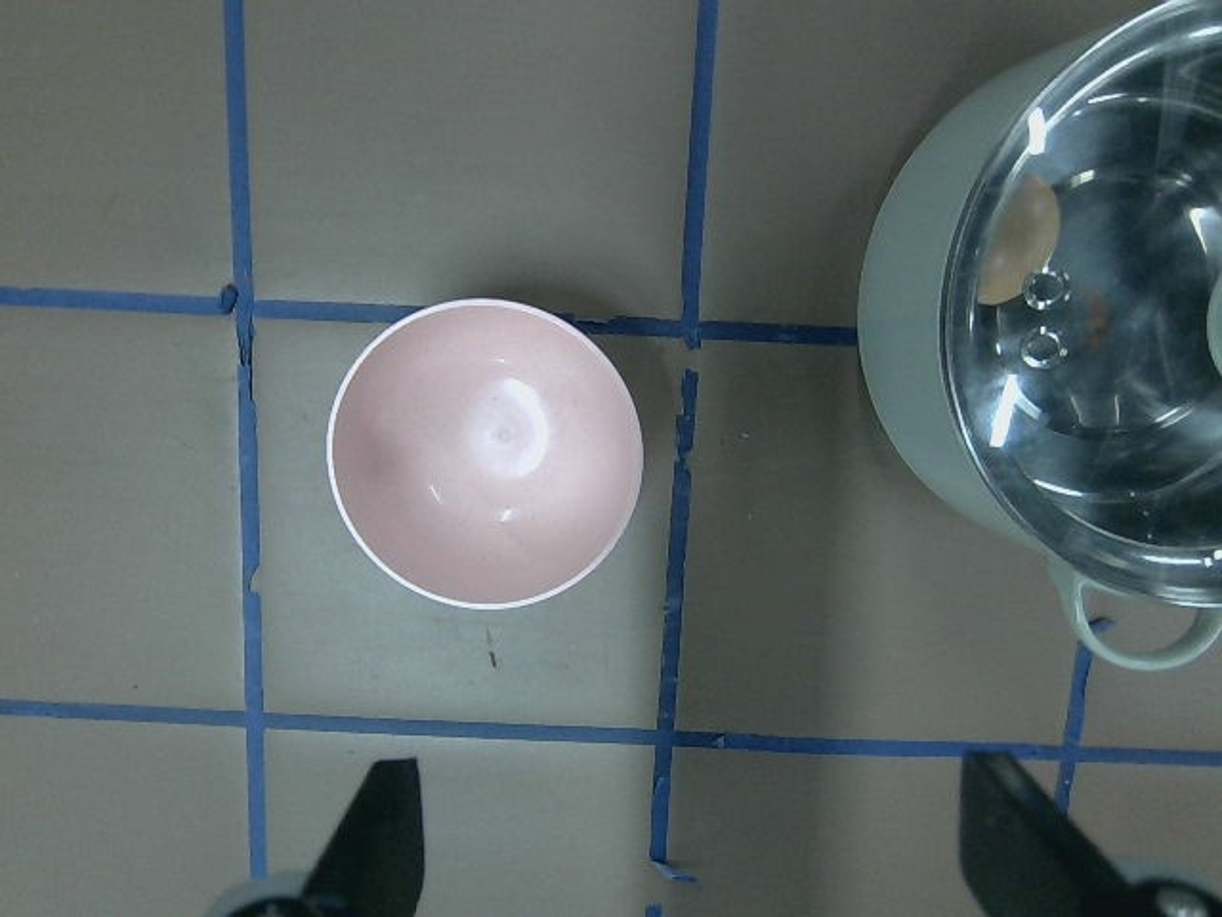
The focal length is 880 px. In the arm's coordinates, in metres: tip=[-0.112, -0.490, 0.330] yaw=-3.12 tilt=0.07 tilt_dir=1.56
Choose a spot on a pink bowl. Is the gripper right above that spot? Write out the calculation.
Pink bowl: at (485, 449)
Where the gripper would land: (644, 484)
Error right in the image: about -0.084 m
Error up in the image: about 0.007 m
Image right, in the arm's axes = (cos(yaw), sin(yaw)) = (cos(-3.12), sin(-3.12)) = (-1.000, -0.022)
Image up, in the arm's axes = (-sin(yaw), cos(yaw)) = (0.022, -1.000)
Move = error right * image right + error up * image up = -0.084 * (-1.000, -0.022) + 0.007 * (0.022, -1.000) = (0.084, -0.005) m
Target = tip + move = (-0.112, -0.490) + (0.084, -0.005) = (-0.028, -0.495) m
Length of the move = sqrt(0.084^2 + (-0.005)^2) = 0.084 m
Lined up (within 0.02 m)? 0.084 >= 0.02, so no
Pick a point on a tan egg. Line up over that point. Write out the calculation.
Tan egg: at (1024, 237)
Where the gripper would land: (644, 484)
Error right in the image: about 0.171 m
Error up in the image: about 0.112 m
Image right, in the arm's axes = (cos(yaw), sin(yaw)) = (cos(-3.12), sin(-3.12)) = (-1.000, -0.022)
Image up, in the arm's axes = (-sin(yaw), cos(yaw)) = (0.022, -1.000)
Move = error right * image right + error up * image up = 0.171 * (-1.000, -0.022) + 0.112 * (0.022, -1.000) = (-0.169, -0.116) m
Target = tip + move = (-0.112, -0.490) + (-0.169, -0.116) = (-0.281, -0.606) m
Length of the move = sqrt((-0.169)^2 + (-0.116)^2) = 0.205 m
Already lined up (within 0.02 m)? 0.205 >= 0.02, so no
